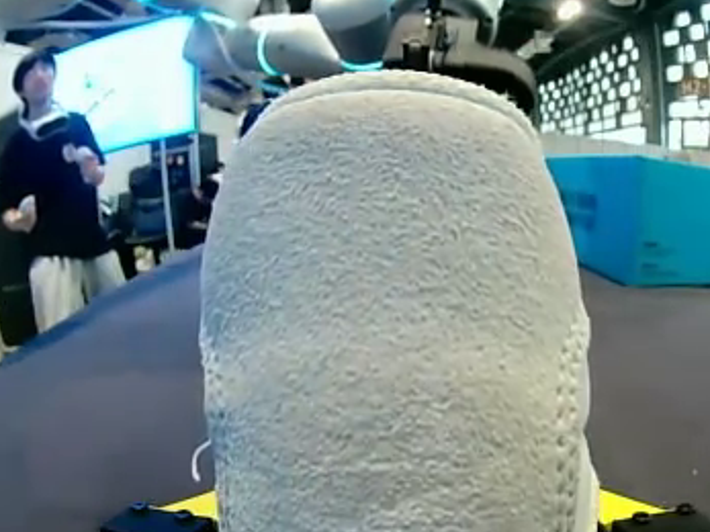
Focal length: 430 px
How far apart are the spot at pixel 131,48 and the spot at pixel 586,101 in real space, point to point? 6.46 metres
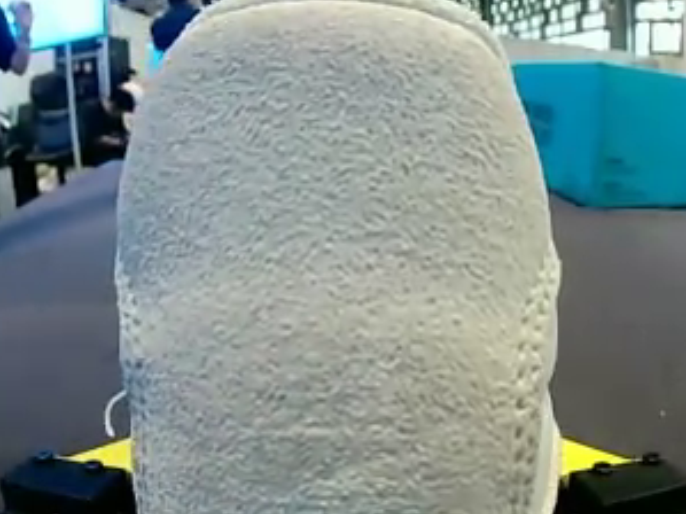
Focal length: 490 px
How far apart are the spot at pixel 168,166 and the spot at pixel 19,496 in real space, point to point? 0.06 metres
